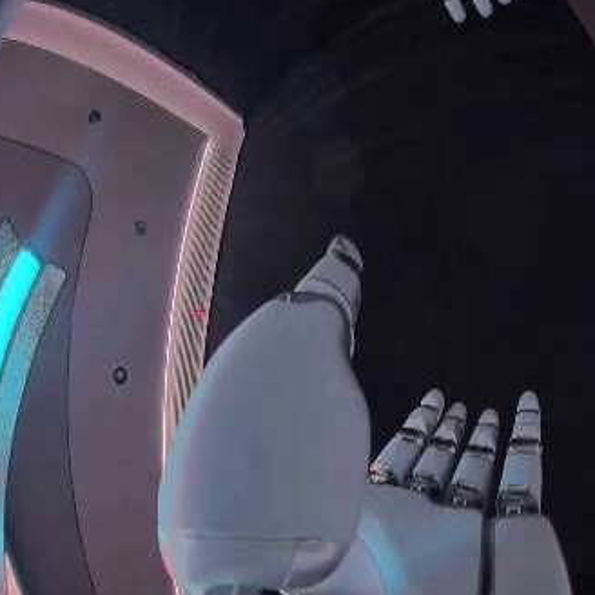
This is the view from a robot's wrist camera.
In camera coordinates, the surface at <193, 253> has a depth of 1.39 m.
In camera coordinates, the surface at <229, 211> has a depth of 1.36 m.
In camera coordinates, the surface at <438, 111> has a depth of 0.57 m.
